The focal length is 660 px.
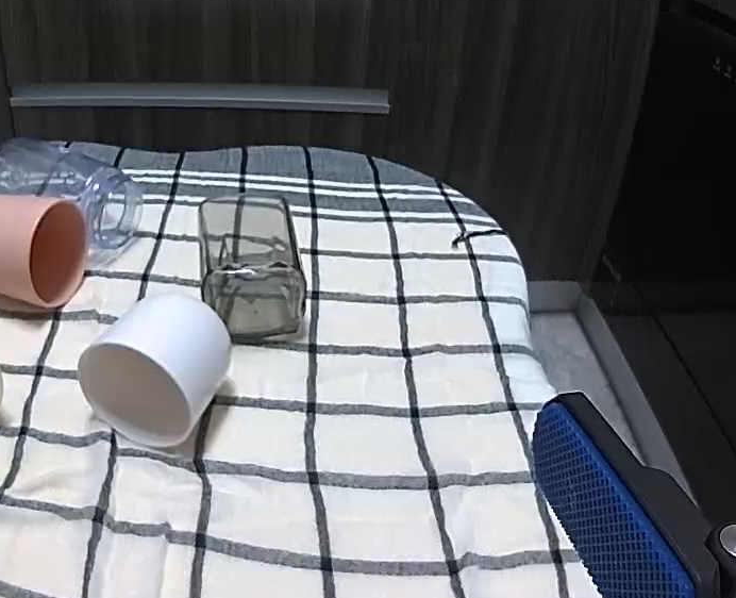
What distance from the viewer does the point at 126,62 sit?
86.9cm

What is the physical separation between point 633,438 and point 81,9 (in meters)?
1.087

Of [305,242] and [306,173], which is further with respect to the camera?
[306,173]

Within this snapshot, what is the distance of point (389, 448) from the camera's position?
357 millimetres

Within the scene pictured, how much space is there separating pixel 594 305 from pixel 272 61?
71.6 centimetres

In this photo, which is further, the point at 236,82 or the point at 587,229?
the point at 587,229

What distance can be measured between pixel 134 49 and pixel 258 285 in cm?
64.4

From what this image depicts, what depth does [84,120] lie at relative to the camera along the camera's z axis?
90.9cm

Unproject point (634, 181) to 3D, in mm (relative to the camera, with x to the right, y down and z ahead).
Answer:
(441, -177, 1000)

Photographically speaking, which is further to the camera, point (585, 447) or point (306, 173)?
point (306, 173)

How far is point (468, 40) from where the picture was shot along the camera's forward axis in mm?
907

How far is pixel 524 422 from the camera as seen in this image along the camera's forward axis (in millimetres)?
380

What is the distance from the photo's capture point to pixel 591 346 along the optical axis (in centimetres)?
118.2

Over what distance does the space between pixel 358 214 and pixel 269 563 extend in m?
0.332

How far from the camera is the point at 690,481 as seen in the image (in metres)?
0.832

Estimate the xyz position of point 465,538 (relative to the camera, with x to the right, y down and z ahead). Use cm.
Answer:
(5.1, 12.0, 31.2)

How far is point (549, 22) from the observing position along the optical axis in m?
0.897

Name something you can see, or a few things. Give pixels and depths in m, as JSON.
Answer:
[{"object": "white cup", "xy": [157, 371], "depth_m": 0.303}]
